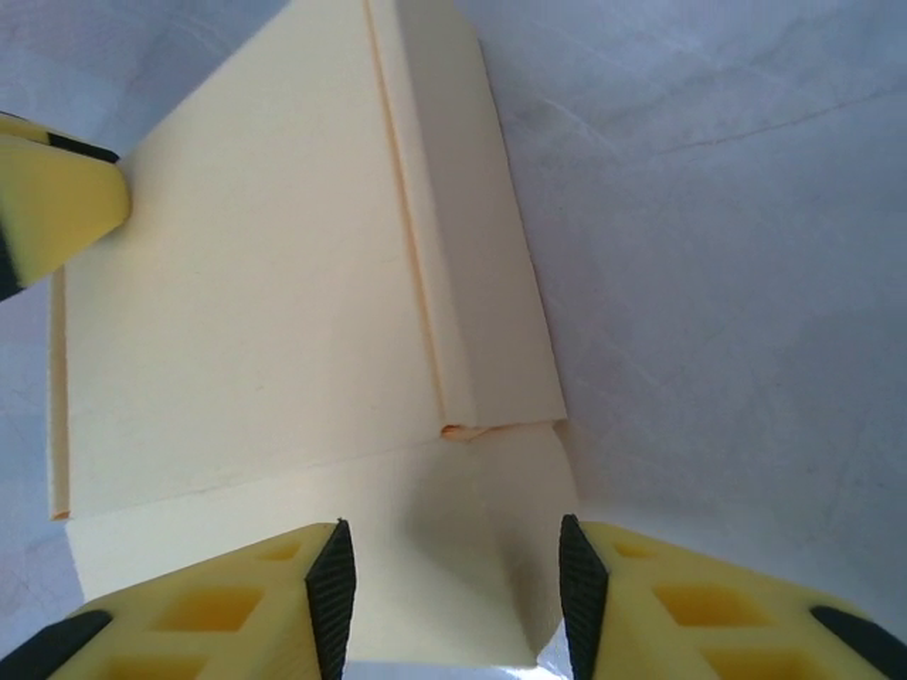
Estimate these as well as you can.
Q: How far does the TCP still need to travel forward to reach the level of the thin yellow-orange card paper box located at 257,312 in cm? Number only.
A: 4
Q: Which side of the fingers is the thin yellow-orange card paper box located at 257,312 on, and how far over in cm? Number only. Positive means right.
A: -4
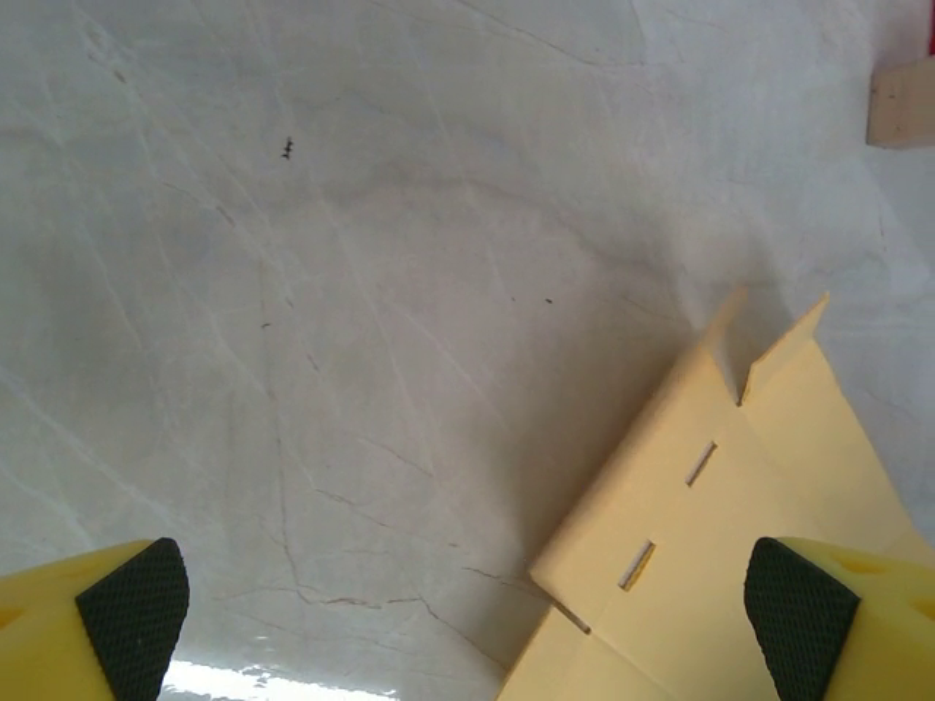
Q: How far does the TCP still need to travel forward to reach the level of the tan block located at 899,107 in cm? Number only.
A: 18
Q: Which side of the fingers is the tan block located at 899,107 on, and how far over in cm? Number only. Count right as positive.
A: +18
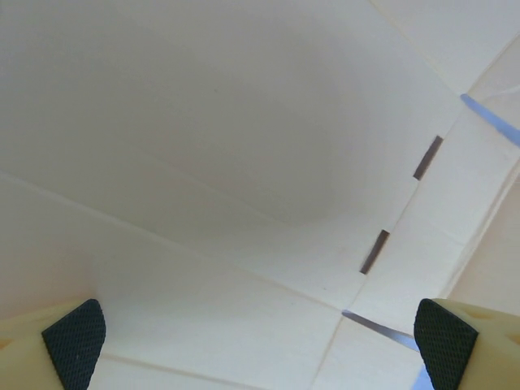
Q: How far does the TCP still need to travel forward to reach the level of the pale card located at 244,162 in cm? Number only.
A: 4
